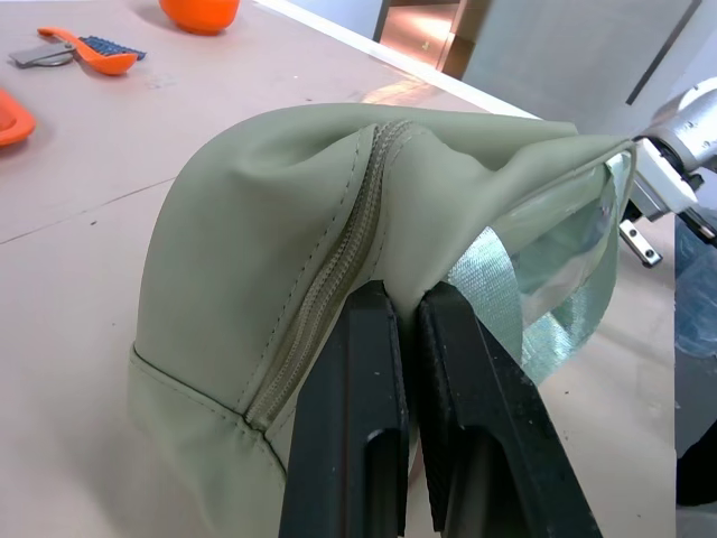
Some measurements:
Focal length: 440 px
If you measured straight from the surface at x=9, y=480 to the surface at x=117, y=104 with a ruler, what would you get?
32.9 centimeters
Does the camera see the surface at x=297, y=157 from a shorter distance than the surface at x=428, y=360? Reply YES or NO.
NO
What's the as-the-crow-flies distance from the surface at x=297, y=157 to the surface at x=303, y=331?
4.6 centimeters
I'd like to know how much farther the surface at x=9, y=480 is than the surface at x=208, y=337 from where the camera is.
4.0 centimeters
